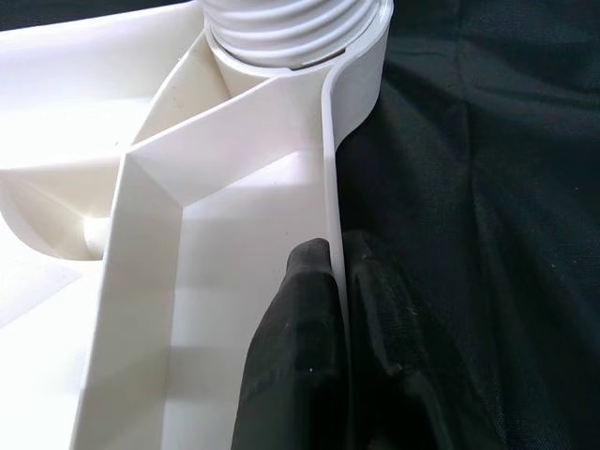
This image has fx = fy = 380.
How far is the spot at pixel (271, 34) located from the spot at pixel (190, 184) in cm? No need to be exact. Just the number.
6
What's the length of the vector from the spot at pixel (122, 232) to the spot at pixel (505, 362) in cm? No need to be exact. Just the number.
11
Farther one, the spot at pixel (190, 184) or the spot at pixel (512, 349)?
spot at pixel (190, 184)
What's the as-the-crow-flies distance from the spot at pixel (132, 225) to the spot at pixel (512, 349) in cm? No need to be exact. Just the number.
12
